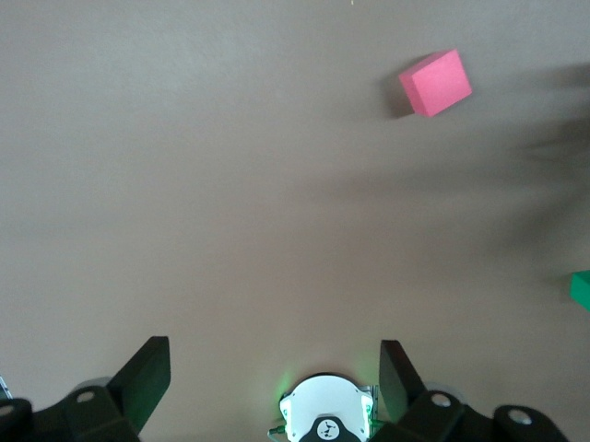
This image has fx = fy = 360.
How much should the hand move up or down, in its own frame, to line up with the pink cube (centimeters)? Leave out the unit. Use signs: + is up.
21

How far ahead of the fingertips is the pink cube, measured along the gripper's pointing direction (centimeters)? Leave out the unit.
30

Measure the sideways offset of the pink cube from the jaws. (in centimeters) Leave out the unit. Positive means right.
18

